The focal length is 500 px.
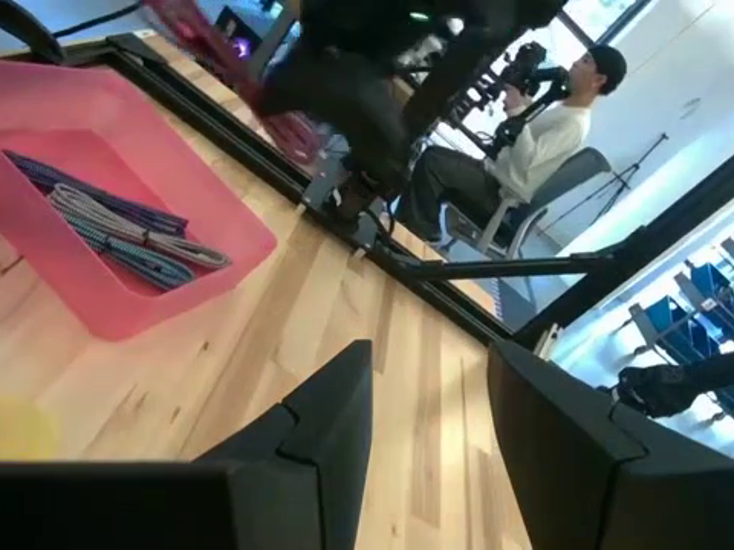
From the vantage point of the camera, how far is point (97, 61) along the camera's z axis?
0.633 meters

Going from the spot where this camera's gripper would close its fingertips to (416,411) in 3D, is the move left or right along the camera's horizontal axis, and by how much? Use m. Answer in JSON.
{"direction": "right", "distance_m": 0.043}

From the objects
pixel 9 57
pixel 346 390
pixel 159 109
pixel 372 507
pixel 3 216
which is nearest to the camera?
pixel 346 390

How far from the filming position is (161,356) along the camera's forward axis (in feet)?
1.348

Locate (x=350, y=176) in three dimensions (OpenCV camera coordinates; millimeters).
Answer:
(-22, -141, 713)

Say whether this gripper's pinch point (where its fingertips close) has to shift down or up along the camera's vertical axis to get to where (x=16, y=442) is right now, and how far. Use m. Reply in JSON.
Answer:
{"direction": "down", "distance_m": 0.081}

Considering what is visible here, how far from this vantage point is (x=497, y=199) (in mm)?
2389

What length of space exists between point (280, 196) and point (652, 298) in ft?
15.560

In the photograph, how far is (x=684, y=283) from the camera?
437.7 centimetres

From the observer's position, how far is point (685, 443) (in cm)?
6.1

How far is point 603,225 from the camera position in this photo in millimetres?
4531

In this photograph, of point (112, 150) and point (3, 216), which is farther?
point (112, 150)

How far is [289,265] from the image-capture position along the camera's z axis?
612 mm

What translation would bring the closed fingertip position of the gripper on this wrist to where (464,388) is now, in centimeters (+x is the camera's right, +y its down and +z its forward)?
(11.9, 13.6, 56.4)

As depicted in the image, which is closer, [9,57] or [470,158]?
[9,57]

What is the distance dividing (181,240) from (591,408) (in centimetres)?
47.9

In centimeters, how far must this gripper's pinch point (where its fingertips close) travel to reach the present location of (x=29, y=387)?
33.0

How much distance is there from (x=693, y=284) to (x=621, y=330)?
0.746 metres

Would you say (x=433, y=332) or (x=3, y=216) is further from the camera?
(x=433, y=332)

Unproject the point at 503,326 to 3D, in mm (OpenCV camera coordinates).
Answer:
(237, 89, 845)

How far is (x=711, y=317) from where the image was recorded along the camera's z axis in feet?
14.138

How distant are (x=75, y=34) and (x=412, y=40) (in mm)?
504

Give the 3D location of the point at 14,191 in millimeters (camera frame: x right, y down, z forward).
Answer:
(-254, -60, 366)

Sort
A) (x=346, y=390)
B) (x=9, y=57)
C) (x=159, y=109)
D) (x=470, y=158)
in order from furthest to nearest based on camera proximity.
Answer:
1. (x=470, y=158)
2. (x=159, y=109)
3. (x=9, y=57)
4. (x=346, y=390)

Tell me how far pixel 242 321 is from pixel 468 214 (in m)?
2.091

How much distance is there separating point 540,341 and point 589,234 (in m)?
4.296

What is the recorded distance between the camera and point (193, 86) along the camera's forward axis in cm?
72.3
